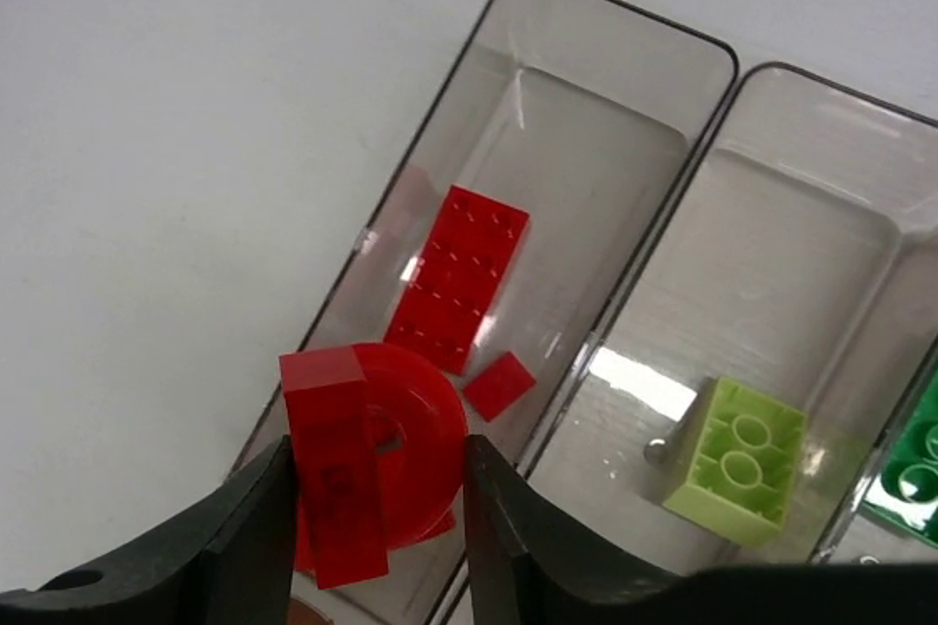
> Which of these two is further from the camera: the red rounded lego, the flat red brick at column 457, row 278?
The flat red brick
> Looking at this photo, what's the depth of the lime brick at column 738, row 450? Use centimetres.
21.4 cm
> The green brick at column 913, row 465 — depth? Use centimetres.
21.1 cm
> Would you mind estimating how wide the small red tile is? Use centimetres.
1.7 cm
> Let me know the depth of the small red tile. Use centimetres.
24.6 cm
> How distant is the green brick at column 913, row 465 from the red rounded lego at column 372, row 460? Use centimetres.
18.7 cm
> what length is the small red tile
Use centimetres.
2.4 cm
